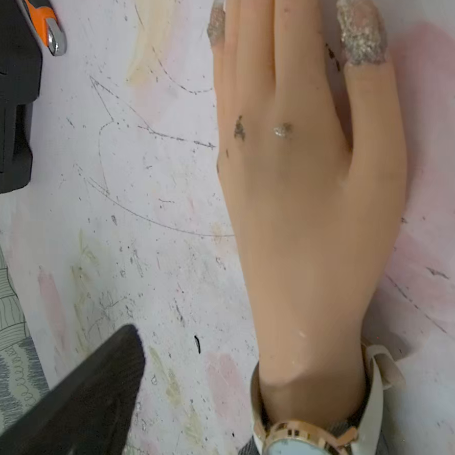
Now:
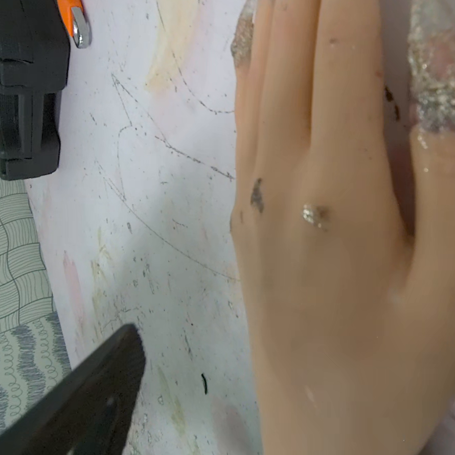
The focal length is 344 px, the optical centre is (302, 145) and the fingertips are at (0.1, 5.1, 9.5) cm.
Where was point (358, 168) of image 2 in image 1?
[309, 95]
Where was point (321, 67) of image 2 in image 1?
[279, 29]
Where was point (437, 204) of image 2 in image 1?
[364, 111]
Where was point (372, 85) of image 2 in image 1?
[315, 38]
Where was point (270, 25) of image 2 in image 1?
[238, 8]
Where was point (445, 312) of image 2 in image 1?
[375, 183]
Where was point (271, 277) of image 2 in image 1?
[254, 186]
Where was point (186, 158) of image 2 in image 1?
[170, 139]
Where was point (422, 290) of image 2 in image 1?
[359, 171]
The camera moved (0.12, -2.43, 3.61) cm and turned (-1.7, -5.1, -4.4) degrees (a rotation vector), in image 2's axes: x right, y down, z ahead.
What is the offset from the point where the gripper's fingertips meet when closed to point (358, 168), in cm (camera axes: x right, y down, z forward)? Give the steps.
Same point in image 1: (309, 95)
Lens distortion: small, but non-square pixels can throw off triangulation
Estimated depth ≈ 8.3 cm
Right of the camera = (x - centre x) · depth / focal length = (358 - 302) · 8.3 / 344 = 1.4 cm
Down from the camera = (y - centre y) · depth / focal length = (168 - 145) · 8.3 / 344 = 0.6 cm
From the fingertips = (right, down, depth) - fingertips = (1.4, 0.6, 8.3) - (0.1, 5.1, 9.5) = (1.3, -4.5, -1.2) cm
Between the fingers? no
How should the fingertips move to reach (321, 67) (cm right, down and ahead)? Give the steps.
Same point in image 1: (279, 29)
Lens distortion: small, but non-square pixels can throw off triangulation
Estimated depth ≈ 8.7 cm
Right of the camera ≈ 0.5 cm
Down from the camera ≈ -1.8 cm
From the fingertips = (right, down, depth) - fingertips = (0.5, -1.8, 8.7) - (0.1, 5.1, 9.5) = (0.4, -6.9, -0.8) cm
Between the fingers? no
